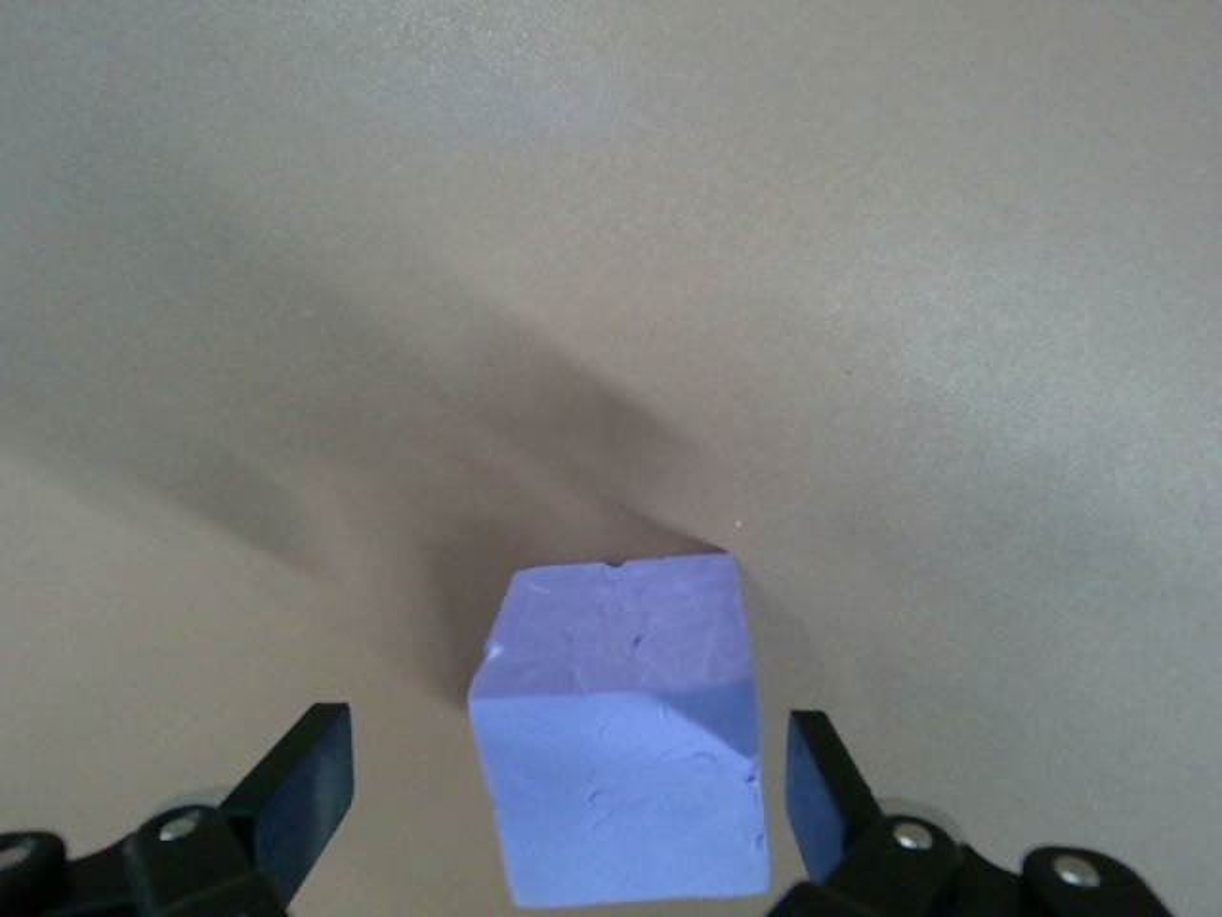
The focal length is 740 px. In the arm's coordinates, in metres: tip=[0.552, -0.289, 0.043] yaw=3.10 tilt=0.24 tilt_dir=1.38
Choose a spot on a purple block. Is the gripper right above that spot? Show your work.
Purple block: pixel (613, 688)
Where the gripper would land: (570, 746)
Error right in the picture: about 0.010 m
Error up in the picture: about 0.020 m
Picture right, in the arm's axes = (cos(yaw), sin(yaw)) = (cos(3.10), sin(3.10)) = (-0.999, 0.042)
Picture up, in the arm's axes = (-sin(yaw), cos(yaw)) = (-0.042, -0.999)
Move = error right * picture right + error up * picture up = 0.010 * (-0.999, 0.042) + 0.020 * (-0.042, -0.999) = (-0.011, -0.020) m
Goal = tip + move = (0.552, -0.289) + (-0.011, -0.020) = (0.541, -0.309) m
Length of the move = sqrt((-0.011)^2 + (-0.020)^2) = 0.023 m
Lined up (within 0.02 m)? 0.023 >= 0.02, so no
